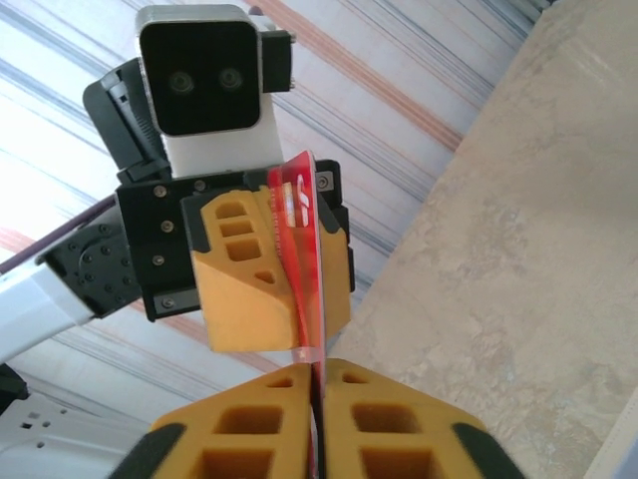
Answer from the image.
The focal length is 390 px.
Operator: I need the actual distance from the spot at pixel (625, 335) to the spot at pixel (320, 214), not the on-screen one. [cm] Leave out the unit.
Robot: 25.3
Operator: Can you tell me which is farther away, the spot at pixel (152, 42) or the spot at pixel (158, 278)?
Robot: spot at pixel (158, 278)
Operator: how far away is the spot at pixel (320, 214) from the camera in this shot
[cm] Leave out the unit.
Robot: 14.0
